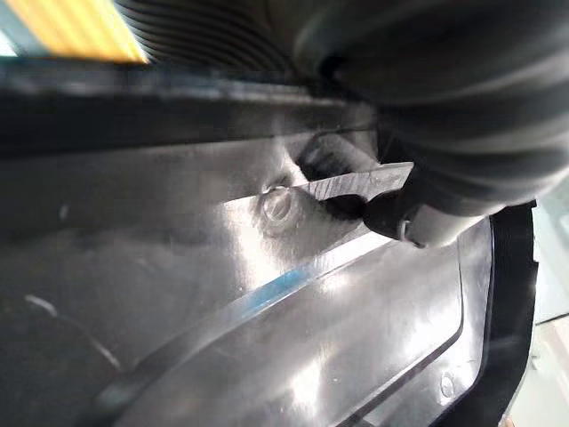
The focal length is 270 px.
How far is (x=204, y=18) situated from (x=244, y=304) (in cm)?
8.2

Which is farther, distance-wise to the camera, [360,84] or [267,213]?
[267,213]

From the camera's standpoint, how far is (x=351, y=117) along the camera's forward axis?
0.08 m

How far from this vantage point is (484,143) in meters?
0.05

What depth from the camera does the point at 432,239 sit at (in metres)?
0.08

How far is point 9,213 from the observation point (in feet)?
0.17

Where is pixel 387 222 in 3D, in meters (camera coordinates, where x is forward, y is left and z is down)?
(0.091, -0.032, 0.000)

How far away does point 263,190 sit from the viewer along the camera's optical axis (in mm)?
81

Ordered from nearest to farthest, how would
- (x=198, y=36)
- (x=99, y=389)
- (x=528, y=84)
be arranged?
(x=528, y=84) → (x=99, y=389) → (x=198, y=36)

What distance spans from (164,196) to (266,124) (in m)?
0.03

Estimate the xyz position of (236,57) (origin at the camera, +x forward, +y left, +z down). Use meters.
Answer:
(0.075, 0.016, -0.046)

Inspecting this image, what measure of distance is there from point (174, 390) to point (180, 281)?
28mm

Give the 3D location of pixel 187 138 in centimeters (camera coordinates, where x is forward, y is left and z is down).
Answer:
(6.5, 2.6, -2.1)

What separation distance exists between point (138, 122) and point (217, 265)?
0.04m

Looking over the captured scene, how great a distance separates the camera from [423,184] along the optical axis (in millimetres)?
66

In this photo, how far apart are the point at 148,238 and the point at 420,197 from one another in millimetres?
69

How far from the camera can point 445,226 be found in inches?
2.76

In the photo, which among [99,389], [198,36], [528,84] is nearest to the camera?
[528,84]

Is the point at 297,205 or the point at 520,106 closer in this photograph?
the point at 520,106

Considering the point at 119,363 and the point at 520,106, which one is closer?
the point at 520,106

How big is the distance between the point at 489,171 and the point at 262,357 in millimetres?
77

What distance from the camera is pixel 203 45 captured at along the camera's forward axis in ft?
0.27

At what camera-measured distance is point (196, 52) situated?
8.6 cm
